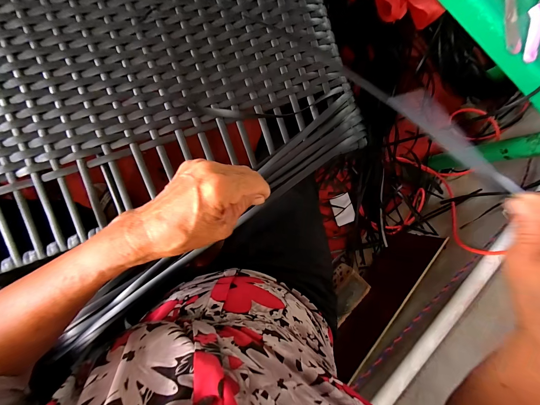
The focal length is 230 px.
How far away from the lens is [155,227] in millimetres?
180

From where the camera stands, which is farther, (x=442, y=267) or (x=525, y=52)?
(x=442, y=267)

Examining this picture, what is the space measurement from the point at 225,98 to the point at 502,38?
18.31 inches

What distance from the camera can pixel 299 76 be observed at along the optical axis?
31.1 cm

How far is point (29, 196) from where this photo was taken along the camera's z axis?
0.906 feet

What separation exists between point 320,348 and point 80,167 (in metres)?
0.40

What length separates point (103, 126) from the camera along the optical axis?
0.28 m

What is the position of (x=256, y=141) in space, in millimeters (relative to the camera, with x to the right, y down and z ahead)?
(-18, -81, 309)

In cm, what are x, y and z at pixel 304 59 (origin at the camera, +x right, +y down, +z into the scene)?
(4.6, -19.0, 30.9)

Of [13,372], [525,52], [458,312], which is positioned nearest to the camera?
[13,372]

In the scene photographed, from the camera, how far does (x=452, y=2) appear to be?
0.38m

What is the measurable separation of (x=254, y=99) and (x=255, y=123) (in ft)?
0.10

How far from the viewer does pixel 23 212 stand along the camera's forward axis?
0.28 m

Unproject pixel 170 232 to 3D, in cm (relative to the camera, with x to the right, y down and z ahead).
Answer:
(-7.6, 2.3, 17.8)

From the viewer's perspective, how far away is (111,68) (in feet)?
0.93

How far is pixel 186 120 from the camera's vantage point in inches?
11.67

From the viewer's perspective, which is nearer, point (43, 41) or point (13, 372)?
point (13, 372)

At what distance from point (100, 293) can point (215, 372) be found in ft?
0.72

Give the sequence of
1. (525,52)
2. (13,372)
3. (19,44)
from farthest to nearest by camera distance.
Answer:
(525,52), (19,44), (13,372)

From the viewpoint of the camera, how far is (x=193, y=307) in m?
0.30

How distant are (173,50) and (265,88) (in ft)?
0.40

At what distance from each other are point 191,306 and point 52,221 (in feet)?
0.64
